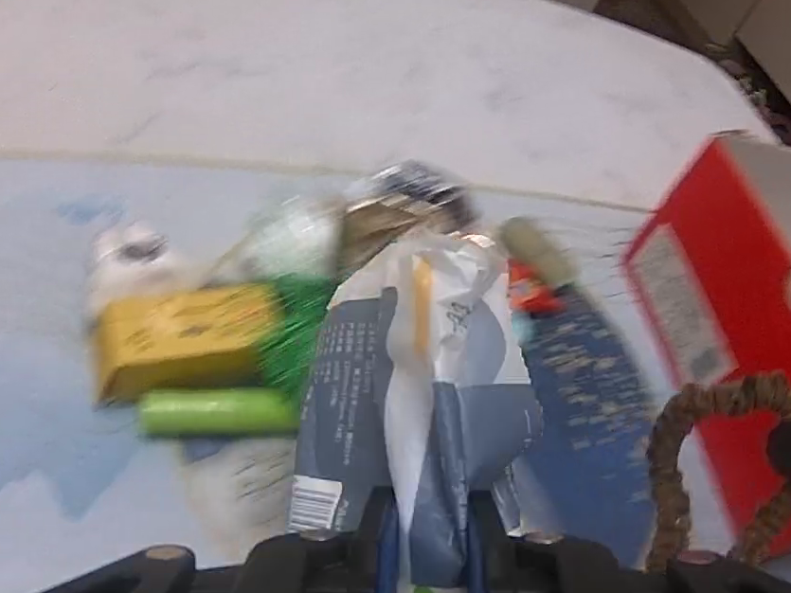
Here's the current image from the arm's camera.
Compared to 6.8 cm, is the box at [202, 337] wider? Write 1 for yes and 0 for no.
0
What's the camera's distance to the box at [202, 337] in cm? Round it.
26
